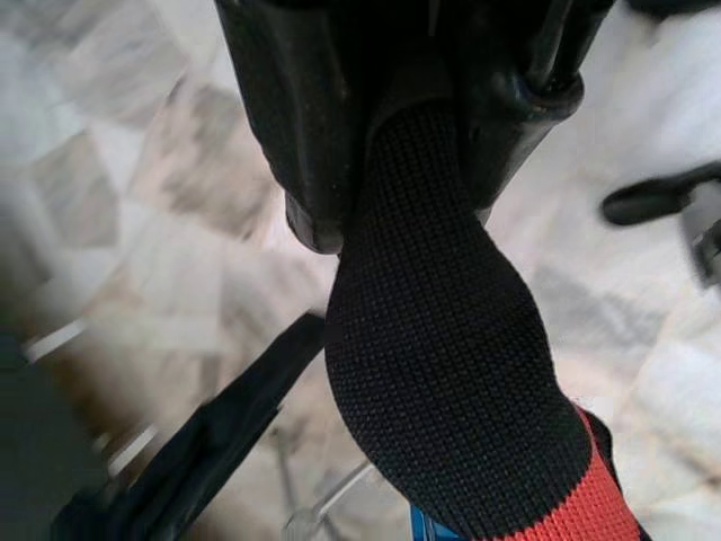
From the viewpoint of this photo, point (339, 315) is 6.3 cm away.
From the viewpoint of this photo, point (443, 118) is 5.9 cm away.
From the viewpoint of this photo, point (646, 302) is 85.3 cm away.
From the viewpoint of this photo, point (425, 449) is 5.6 cm away.
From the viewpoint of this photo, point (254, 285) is 103.2 cm away.
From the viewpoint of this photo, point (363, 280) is 6.1 cm away.
